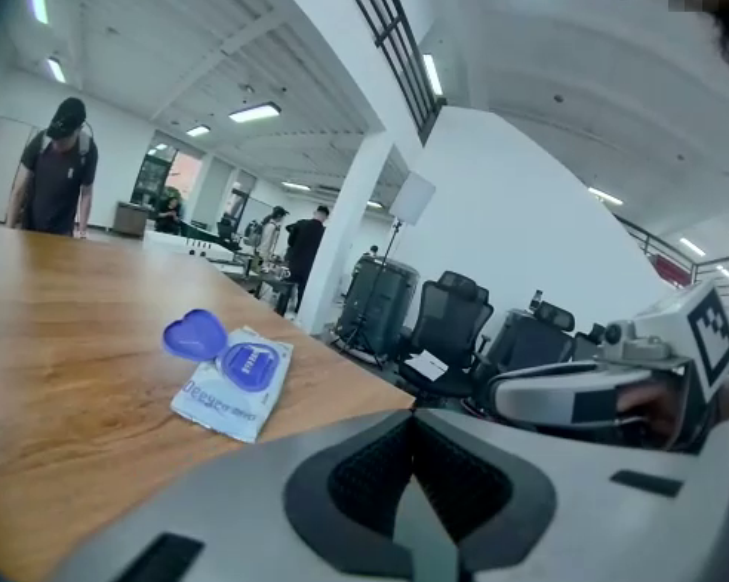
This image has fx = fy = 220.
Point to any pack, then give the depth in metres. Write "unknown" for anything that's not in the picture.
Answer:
(233, 388), 0.26 m
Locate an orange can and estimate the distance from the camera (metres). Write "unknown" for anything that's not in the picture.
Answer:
unknown
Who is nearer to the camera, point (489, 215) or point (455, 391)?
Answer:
Point (455, 391).
